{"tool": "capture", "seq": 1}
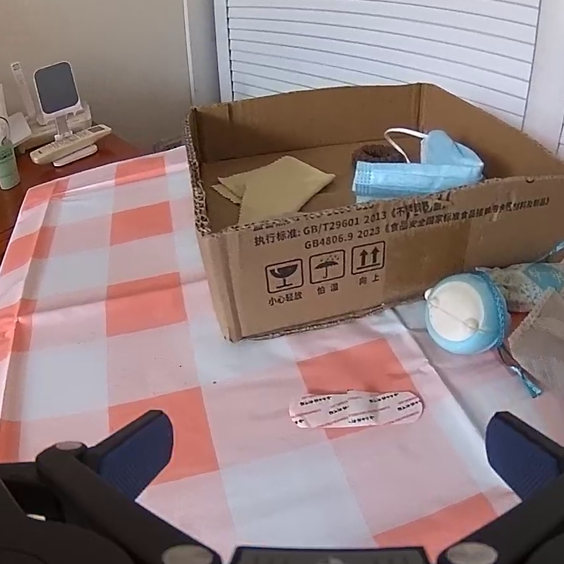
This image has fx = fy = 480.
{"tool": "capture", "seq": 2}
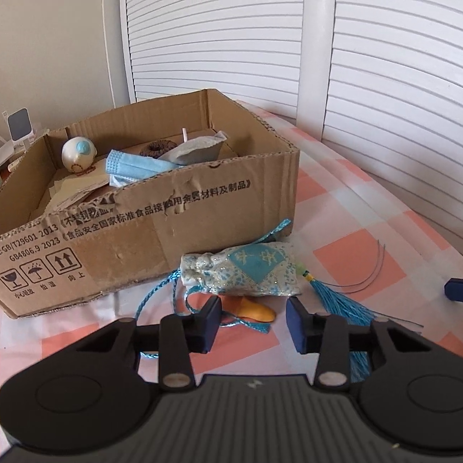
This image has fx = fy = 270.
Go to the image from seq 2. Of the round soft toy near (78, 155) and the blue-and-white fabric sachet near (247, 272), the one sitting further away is the round soft toy.
